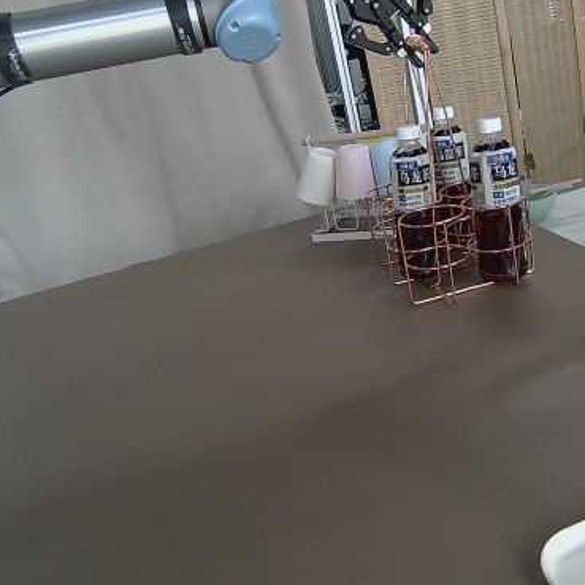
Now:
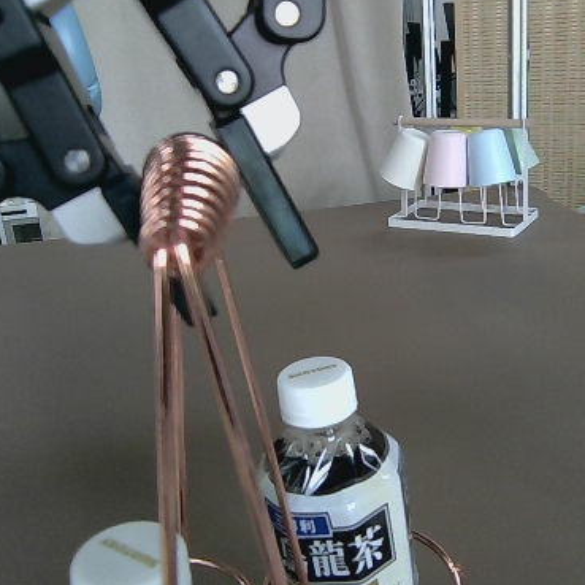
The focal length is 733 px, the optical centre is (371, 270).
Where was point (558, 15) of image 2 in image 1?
[456, 9]
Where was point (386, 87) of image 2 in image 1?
[303, 102]
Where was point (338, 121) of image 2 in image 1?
[264, 140]
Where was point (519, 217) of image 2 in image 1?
hidden
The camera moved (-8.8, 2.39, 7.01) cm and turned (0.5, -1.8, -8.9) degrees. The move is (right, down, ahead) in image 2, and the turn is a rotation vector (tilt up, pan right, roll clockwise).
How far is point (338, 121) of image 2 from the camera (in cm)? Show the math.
Match in image 1: (264, 140)
Lens distortion: small
With the camera's turn undone = (264, 140) rotated by (-0.5, 1.8, 8.9) degrees = (308, 134)
Shift in x = 308 − 338 = -30 px
Pixels from centre = 308 − 371 = -63 px
Depth = (focal length × move right − pixels from centre × move ahead) / shift = (733 × (-8.8) − (-63) × 7.01) / (-30) = (-6450.4 − (-441.63)) / (-30) = -6008.77 / (-30) = 200.3 cm
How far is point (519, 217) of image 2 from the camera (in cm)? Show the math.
Match in image 1: hidden, so can't triangulate
Estimated depth ≈ 124.7 cm
